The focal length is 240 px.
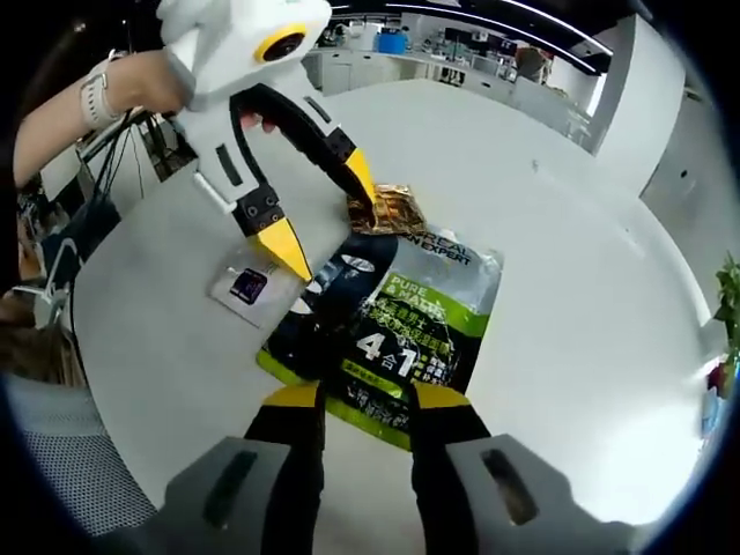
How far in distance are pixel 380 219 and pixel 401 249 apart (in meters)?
0.03

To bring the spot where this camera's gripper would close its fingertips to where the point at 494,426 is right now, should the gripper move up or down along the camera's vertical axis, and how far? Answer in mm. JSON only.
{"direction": "down", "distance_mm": 31}

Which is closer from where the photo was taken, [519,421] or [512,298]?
[519,421]

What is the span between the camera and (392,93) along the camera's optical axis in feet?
1.52

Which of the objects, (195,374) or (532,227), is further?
(532,227)

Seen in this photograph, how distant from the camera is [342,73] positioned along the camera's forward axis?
188.3cm

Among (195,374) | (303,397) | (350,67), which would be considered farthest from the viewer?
(350,67)

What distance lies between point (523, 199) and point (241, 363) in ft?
1.03

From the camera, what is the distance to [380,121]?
0.33 meters

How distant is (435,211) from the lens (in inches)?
8.04

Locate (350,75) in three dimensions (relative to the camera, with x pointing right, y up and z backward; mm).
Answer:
(-174, 2063, -1868)

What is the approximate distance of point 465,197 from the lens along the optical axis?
8.71 inches

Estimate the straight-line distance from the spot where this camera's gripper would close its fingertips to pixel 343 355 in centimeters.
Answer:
2.7

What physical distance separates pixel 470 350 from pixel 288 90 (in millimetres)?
202

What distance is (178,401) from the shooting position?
10.3 centimetres

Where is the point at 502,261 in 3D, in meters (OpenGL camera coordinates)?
(0.108, 0.012, -0.176)

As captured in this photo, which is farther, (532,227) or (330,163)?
(532,227)

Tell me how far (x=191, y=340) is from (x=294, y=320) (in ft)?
0.25

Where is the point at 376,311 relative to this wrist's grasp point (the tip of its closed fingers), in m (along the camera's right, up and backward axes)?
(-0.006, 0.035, -0.016)

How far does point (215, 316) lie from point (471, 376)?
164 mm

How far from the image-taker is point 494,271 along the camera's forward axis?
169 mm

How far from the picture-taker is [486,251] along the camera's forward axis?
180 mm

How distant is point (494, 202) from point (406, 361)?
0.19m

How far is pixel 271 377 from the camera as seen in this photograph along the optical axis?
0.12 meters

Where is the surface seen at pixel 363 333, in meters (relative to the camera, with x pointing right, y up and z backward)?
(-0.002, -0.032, -0.136)

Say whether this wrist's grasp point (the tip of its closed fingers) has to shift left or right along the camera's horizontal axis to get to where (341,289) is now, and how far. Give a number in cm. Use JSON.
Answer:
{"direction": "left", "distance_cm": 2.8}

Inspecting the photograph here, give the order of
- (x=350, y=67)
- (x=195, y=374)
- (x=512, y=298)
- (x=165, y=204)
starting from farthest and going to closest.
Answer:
1. (x=350, y=67)
2. (x=165, y=204)
3. (x=512, y=298)
4. (x=195, y=374)
